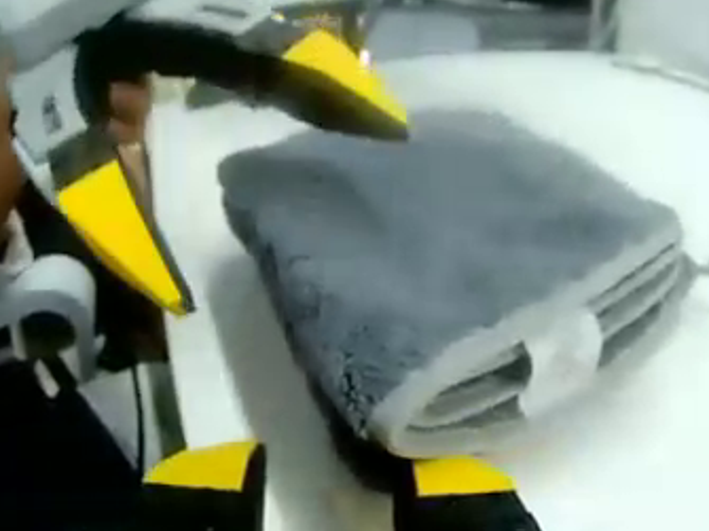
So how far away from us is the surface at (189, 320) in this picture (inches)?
About 7.9in.
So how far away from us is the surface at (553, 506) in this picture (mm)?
About 118mm.
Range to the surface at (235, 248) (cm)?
About 25.1cm.
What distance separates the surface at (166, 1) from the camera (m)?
About 0.142m.
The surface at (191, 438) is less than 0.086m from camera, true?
No.
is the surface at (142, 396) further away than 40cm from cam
No.
